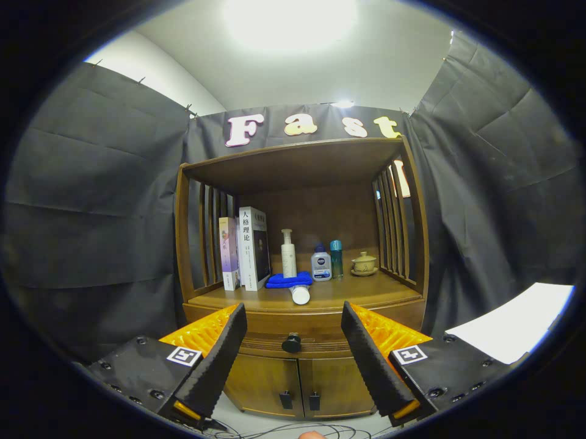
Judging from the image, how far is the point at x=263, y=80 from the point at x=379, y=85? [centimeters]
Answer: It's about 164.2 centimeters.
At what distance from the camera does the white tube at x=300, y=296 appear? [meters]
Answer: The white tube at x=300, y=296 sits about 0.379 meters away.
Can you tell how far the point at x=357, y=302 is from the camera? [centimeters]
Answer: About 36.4 centimeters.
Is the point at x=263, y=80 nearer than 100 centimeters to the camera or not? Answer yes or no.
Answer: No
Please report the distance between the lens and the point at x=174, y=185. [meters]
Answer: About 1.045 meters.
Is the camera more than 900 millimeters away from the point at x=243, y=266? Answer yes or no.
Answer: No
